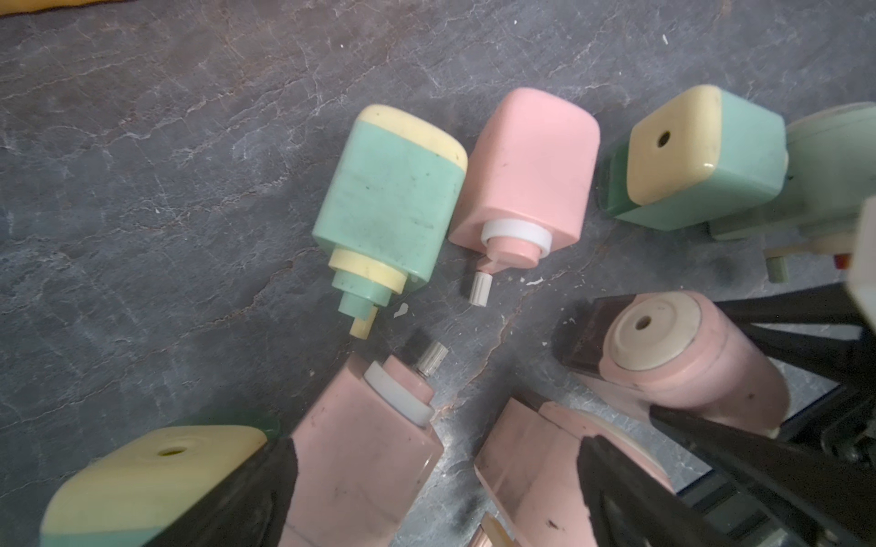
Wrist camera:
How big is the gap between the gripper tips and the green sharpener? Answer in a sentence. I'd put it at 0.09 m.
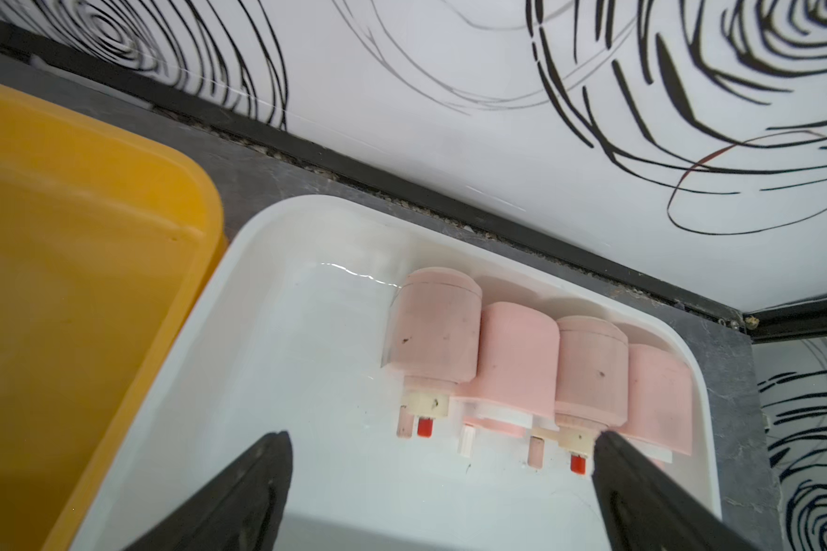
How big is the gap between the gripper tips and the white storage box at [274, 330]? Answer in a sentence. I'd put it at 0.18 m.
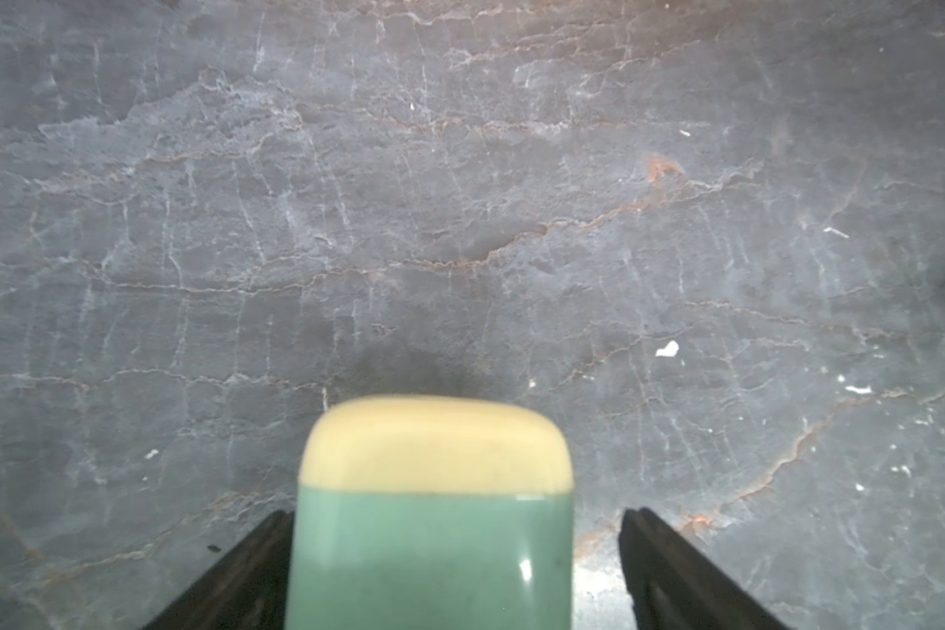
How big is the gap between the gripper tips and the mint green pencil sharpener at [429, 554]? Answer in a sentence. I'd put it at 0.04 m.
